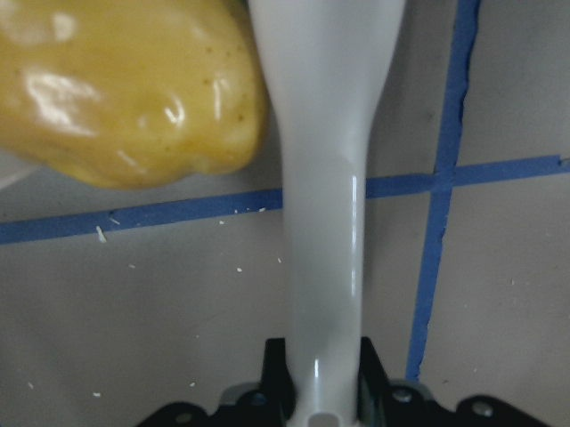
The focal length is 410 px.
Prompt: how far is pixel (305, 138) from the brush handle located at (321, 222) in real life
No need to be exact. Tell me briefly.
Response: Estimated: 1 inch.

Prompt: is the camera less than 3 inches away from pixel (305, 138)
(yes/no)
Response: No

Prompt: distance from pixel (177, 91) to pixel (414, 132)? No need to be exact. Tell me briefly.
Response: ~4 inches

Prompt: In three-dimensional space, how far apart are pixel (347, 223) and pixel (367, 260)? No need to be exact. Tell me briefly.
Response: Close to 4 inches.

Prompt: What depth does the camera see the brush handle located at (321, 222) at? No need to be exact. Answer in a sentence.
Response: Its depth is about 4 inches.

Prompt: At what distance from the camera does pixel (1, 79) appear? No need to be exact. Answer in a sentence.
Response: I'd say 4 inches.

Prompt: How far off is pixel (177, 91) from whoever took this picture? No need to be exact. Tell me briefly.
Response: Maybe 4 inches.

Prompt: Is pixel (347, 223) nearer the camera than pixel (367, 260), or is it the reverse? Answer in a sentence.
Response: It's pixel (347, 223).

